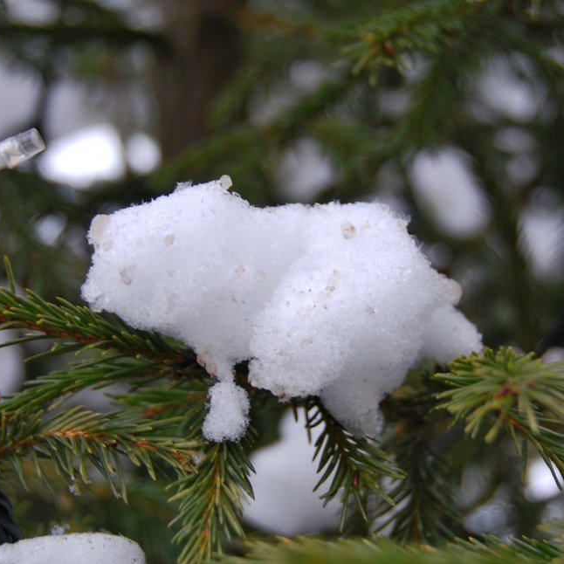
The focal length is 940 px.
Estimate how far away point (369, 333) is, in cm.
20.5
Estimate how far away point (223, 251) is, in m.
0.21
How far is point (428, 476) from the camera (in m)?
0.24
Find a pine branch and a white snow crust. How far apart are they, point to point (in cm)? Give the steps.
Pine branch: pixel (347, 463), depth ≈ 20.7 cm
White snow crust: pixel (278, 299), depth ≈ 20.6 cm
Offset in the image plane ≈ 3.9 cm
Depth offset = 20.7 − 20.6 = 0.1 cm
Distance = √(offset in the image plane² + depth offset²) = √(3.9² + 0.1²) = 3.9 cm
